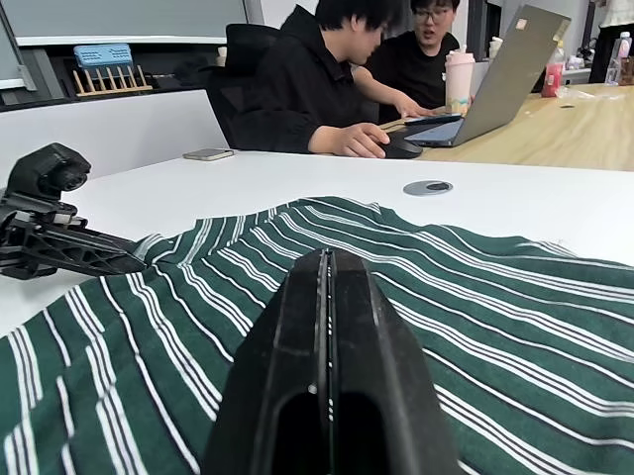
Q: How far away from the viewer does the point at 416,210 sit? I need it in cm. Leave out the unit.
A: 31.5
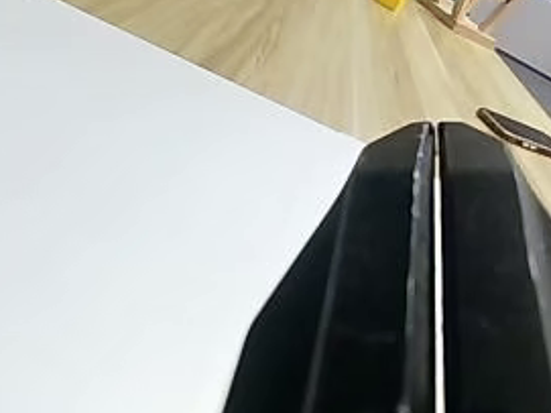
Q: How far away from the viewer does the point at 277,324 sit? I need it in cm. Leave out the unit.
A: 6.8
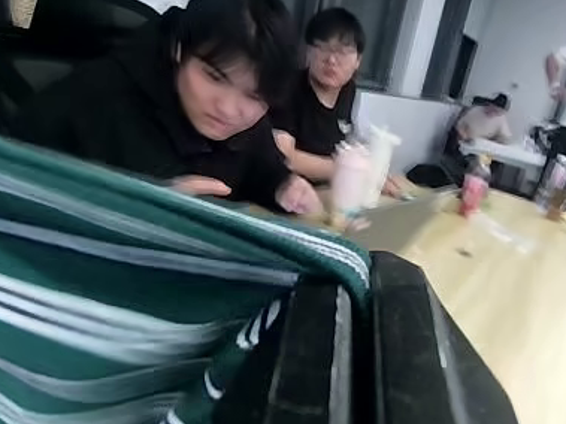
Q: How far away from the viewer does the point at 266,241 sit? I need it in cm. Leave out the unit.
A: 8.7
